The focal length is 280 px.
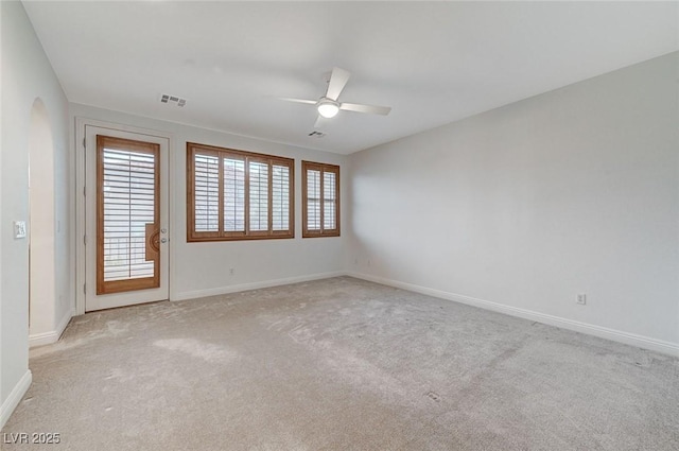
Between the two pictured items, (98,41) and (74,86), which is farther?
(74,86)

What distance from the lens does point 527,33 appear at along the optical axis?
91.1 inches

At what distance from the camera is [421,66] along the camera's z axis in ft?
9.16

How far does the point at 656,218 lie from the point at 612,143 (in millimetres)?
832

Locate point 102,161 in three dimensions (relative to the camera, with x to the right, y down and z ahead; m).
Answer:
(-3.16, -0.85, 3.80)

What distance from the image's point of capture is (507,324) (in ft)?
11.2

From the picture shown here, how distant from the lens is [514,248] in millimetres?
3725

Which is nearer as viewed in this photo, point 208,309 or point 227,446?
point 227,446

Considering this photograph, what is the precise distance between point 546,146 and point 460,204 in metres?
1.27

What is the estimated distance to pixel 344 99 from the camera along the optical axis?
353 cm

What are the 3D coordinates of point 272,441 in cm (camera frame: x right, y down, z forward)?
(-37, 119, 157)

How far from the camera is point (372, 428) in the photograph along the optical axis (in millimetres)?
1680

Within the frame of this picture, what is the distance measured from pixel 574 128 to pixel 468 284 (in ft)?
7.63

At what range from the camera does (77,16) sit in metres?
2.14

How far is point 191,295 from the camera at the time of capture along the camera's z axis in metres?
4.46

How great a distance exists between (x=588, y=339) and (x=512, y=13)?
3.17 meters

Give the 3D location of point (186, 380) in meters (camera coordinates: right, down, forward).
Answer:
(-1.17, 1.18, 2.18)

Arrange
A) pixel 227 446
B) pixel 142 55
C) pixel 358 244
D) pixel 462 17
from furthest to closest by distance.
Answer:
pixel 358 244 > pixel 142 55 > pixel 462 17 > pixel 227 446

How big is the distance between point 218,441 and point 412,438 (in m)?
1.07

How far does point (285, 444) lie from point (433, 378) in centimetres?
122

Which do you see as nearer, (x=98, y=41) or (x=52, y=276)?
(x=98, y=41)

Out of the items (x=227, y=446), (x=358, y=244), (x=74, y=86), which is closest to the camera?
(x=227, y=446)

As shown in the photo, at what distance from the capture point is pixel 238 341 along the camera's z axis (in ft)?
9.51
